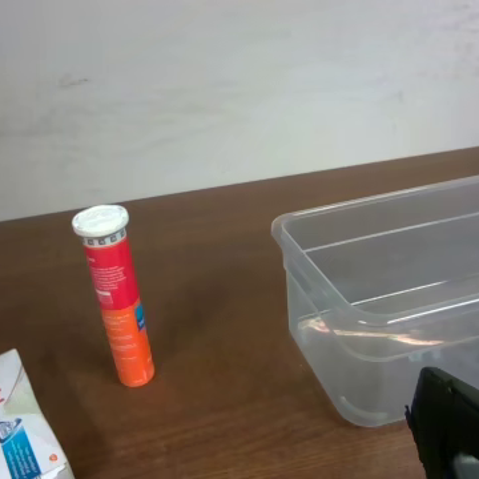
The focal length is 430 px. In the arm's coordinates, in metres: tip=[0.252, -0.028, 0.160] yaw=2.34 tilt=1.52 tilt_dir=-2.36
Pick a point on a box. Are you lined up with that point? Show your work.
Box: at (462, 277)
Where the gripper would land if it went straight down: below the picture
Error right in the picture ≈ 0.220 m
Error up in the picture ≈ 0.263 m
Picture right, in the arm's axes = (cos(yaw), sin(yaw)) = (cos(2.34), sin(2.34)) = (-0.696, 0.718)
Picture up, in the arm's axes = (-sin(yaw), cos(yaw)) = (-0.718, -0.696)
Move = error right × picture right + error up × picture up = 0.220 × (-0.696, 0.718) + 0.263 × (-0.718, -0.696) = (-0.342, -0.025) m
Target = tip + move = (0.252, -0.028) + (-0.342, -0.025) = (-0.090, -0.053) m
Length of the move = √((-0.342)² + (-0.025)²) = 0.343 m
Lined up (within 0.02 m)? 0.343 ≥ 0.02, so no
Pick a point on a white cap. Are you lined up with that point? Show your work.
White cap: at (101, 220)
Where the gripper would land if it went straight down: below the picture
Error right in the picture ≈ -0.069 m
Error up in the picture ≈ 0.171 m
Picture right, in the arm's axes = (cos(yaw), sin(yaw)) = (cos(2.34), sin(2.34)) = (-0.696, 0.718)
Picture up, in the arm's axes = (-sin(yaw), cos(yaw)) = (-0.718, -0.696)
Move = error right × picture right + error up × picture up = -0.069 × (-0.696, 0.718) + 0.171 × (-0.718, -0.696) = (-0.075, -0.169) m
Target = tip + move = (0.252, -0.028) + (-0.075, -0.169) = (0.177, -0.197) m
Length of the move = √((-0.075)² + (-0.169)²) = 0.185 m
Lined up (within 0.02 m)? 0.185 ≥ 0.02, so no
